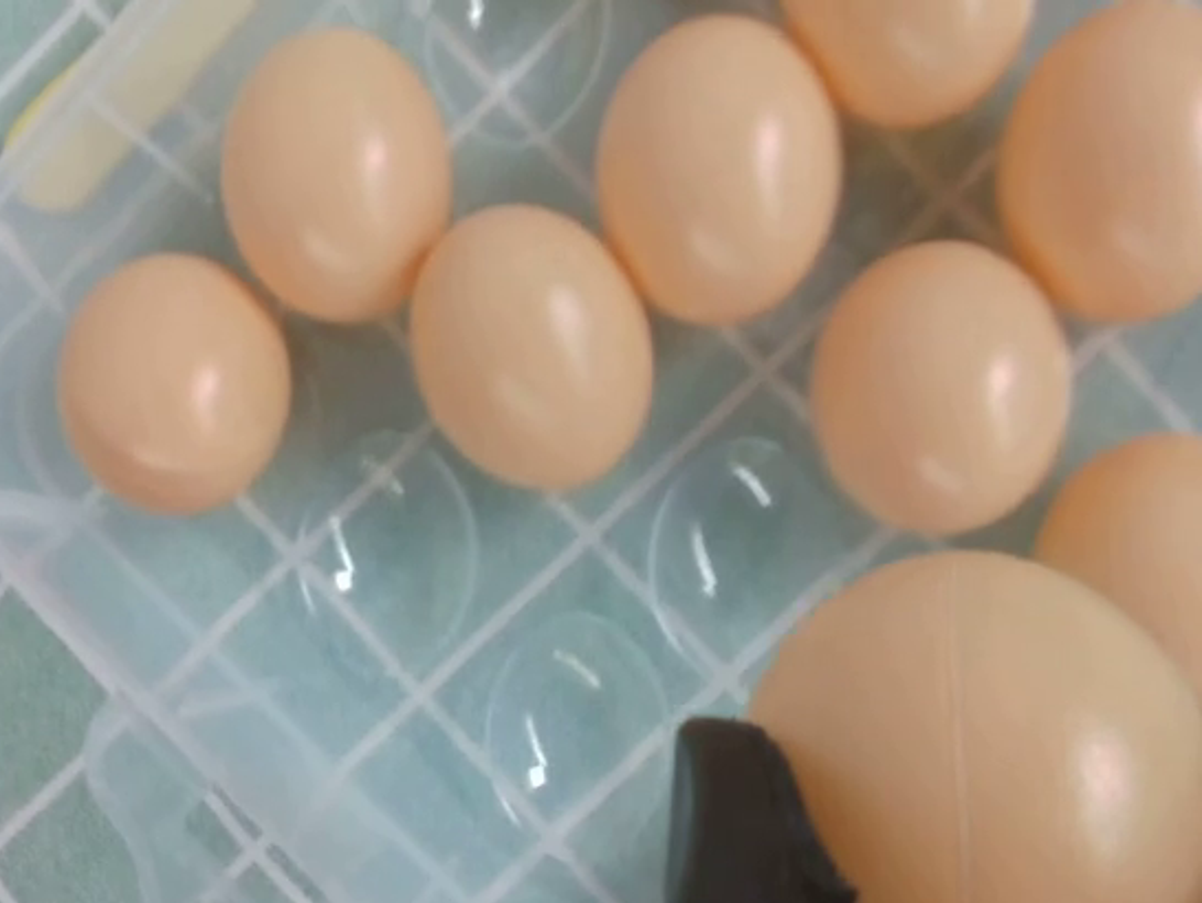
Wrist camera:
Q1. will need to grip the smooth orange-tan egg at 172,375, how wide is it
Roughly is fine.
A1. 4 cm

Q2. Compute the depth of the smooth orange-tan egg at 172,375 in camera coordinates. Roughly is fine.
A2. 24 cm

